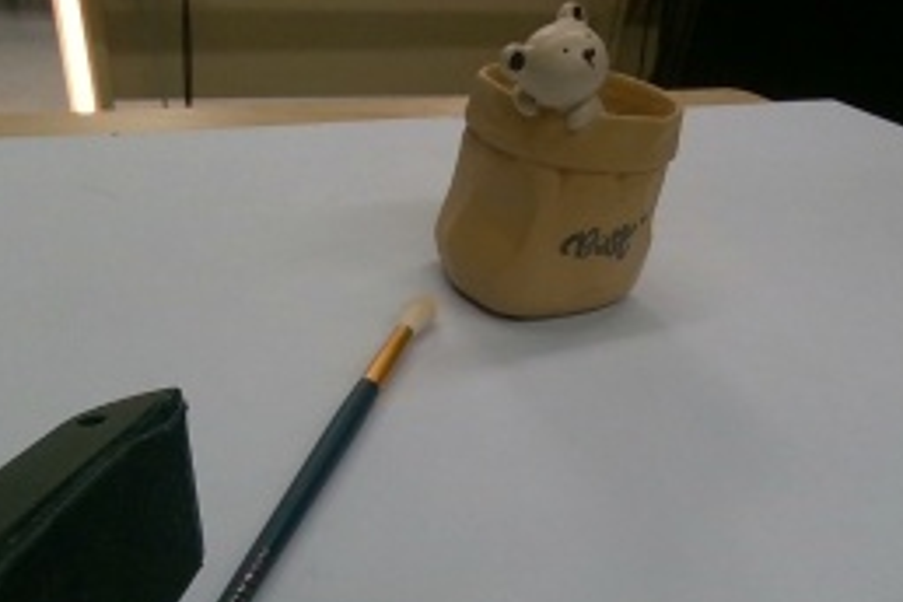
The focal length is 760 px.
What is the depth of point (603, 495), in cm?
21.8
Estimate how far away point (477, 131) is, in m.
0.27
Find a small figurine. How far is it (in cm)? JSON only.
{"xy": [558, 64], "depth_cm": 22.8}
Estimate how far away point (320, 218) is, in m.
0.33
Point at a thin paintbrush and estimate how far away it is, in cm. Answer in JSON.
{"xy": [418, 309], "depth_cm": 27.1}
